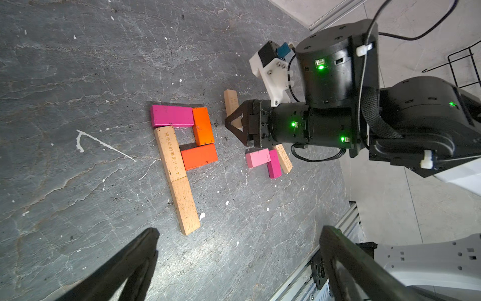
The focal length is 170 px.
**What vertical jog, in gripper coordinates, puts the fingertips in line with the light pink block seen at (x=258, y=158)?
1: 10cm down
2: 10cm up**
1: 10cm down

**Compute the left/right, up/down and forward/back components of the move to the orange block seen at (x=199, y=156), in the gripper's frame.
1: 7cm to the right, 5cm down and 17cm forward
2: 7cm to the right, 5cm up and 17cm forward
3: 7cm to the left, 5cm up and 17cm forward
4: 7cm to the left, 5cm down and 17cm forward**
4: 7cm to the left, 5cm down and 17cm forward

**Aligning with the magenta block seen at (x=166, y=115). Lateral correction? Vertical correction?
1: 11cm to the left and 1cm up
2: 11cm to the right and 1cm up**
1: 11cm to the left and 1cm up

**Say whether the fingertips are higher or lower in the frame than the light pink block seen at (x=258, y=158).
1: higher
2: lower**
2: lower

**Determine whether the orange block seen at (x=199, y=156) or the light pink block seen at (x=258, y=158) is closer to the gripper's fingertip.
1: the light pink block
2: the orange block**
2: the orange block

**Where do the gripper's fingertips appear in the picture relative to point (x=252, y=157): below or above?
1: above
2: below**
2: below

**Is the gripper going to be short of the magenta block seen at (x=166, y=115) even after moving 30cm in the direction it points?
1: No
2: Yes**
1: No

